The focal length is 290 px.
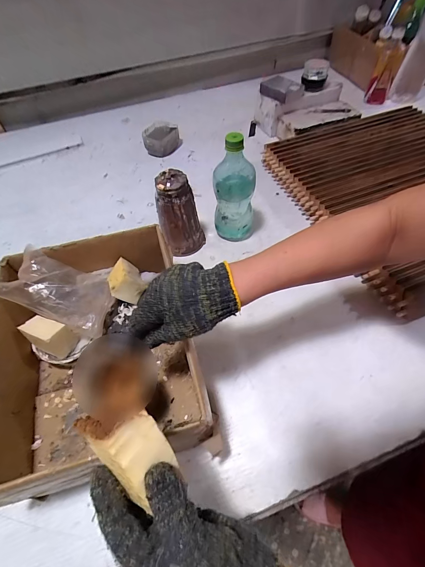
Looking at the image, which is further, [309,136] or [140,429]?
[309,136]

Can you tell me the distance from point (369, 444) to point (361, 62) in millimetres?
1196

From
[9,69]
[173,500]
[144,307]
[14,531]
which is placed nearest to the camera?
[173,500]

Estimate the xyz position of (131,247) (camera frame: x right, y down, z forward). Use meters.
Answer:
(-0.139, -0.063, 0.496)

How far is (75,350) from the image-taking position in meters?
0.463

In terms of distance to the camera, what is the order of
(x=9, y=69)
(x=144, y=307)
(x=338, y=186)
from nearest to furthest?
(x=144, y=307)
(x=338, y=186)
(x=9, y=69)

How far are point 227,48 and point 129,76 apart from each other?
0.377 meters

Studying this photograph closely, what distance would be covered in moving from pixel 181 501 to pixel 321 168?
2.197 feet

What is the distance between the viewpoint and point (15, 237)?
64.9cm

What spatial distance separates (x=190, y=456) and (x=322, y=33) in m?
1.456

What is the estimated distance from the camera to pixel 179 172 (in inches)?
19.49

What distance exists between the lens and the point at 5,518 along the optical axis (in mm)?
362

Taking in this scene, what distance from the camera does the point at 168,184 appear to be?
486 mm

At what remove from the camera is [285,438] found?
1.306ft

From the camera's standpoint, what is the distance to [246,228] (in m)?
0.584

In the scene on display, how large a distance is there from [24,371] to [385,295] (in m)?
0.582

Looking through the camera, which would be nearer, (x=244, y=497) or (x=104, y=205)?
(x=244, y=497)

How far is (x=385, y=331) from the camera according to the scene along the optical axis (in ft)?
1.561

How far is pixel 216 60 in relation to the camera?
0.999 metres

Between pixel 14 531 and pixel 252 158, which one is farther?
pixel 252 158

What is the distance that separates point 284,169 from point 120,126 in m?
0.619

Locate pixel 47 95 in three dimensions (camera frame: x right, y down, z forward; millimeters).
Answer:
(-540, -616, 945)

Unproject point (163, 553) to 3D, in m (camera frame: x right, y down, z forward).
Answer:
(-0.036, 0.198, 0.211)
